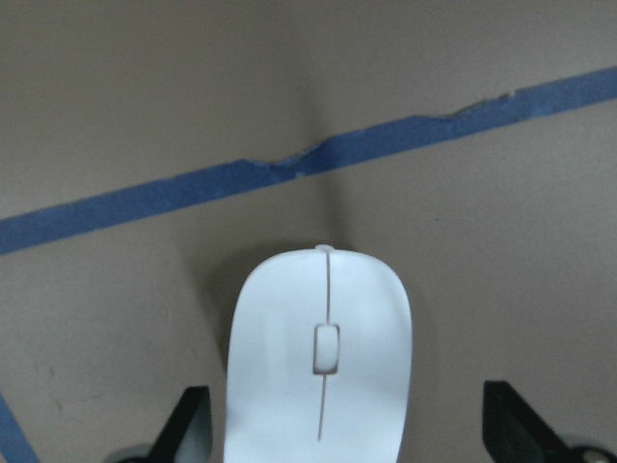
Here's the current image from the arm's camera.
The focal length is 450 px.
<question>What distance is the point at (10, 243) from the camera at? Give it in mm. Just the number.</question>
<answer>134</answer>
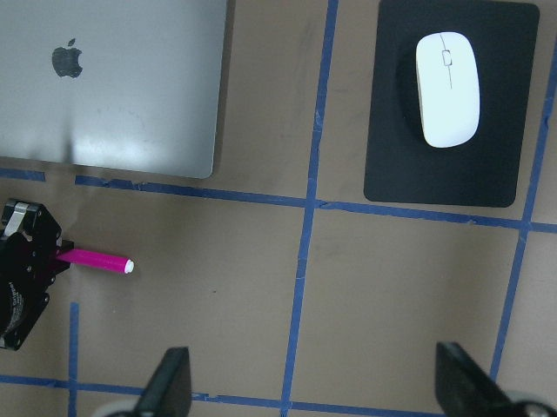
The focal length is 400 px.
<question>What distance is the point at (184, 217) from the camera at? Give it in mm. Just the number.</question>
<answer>436</answer>
